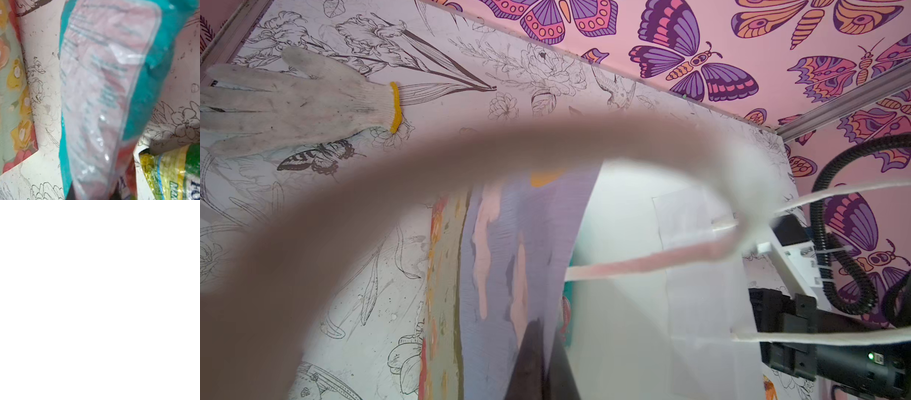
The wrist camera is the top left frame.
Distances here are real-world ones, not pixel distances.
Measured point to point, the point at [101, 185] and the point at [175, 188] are eleven centimetres apart.
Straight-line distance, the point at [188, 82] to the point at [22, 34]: twenty-one centimetres.
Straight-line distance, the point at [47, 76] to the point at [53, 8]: seven centimetres.
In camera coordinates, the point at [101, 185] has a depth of seven centimetres.
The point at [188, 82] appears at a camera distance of sixteen centimetres.
